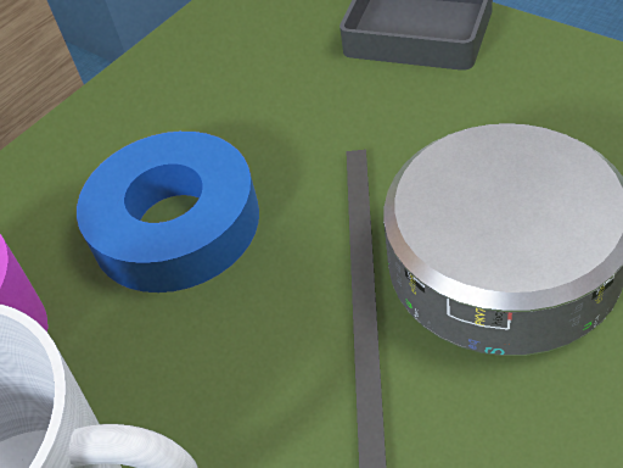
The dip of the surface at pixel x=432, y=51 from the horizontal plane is 90 deg.
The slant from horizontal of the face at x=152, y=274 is 90 deg.
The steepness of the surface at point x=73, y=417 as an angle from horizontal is 87 deg.
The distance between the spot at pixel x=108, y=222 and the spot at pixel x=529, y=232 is 16 centimeters.
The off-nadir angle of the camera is 41 deg.
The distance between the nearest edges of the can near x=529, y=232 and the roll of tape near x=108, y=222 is 6 centimeters.
